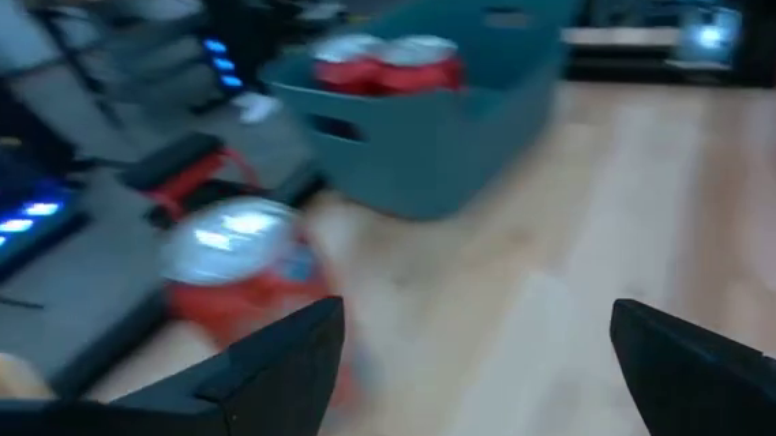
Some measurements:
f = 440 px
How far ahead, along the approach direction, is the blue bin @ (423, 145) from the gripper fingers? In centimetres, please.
The blue bin @ (423, 145) is 22.8 centimetres ahead.
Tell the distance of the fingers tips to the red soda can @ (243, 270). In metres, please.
Approximately 0.110 metres.
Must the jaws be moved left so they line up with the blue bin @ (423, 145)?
yes
